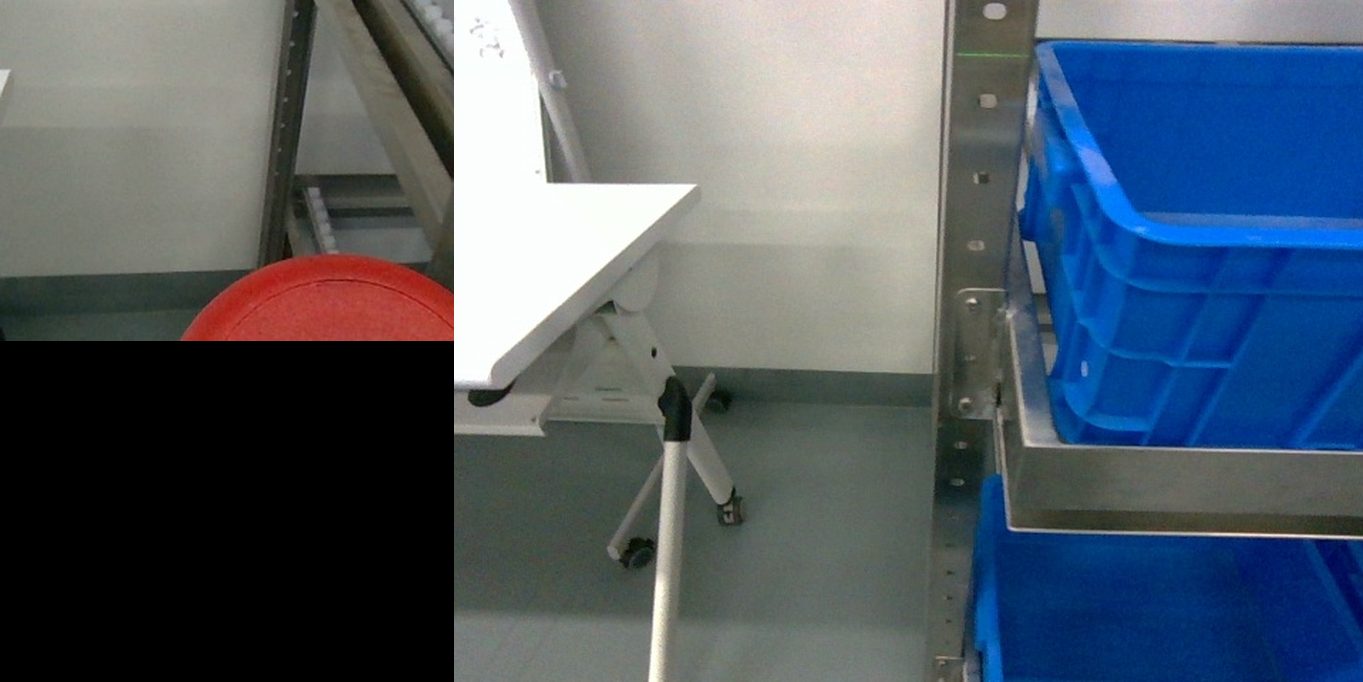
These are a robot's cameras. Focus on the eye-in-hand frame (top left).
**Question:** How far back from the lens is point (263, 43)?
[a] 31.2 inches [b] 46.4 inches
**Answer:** b

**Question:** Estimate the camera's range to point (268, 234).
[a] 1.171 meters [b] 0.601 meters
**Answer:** a

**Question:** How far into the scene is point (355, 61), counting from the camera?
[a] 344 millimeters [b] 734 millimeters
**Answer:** b

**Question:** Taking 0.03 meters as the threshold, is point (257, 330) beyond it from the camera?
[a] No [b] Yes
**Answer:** b

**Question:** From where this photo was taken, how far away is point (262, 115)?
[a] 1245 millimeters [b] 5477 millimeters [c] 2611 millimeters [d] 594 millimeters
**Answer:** a

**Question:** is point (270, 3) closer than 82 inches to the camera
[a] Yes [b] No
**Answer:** a

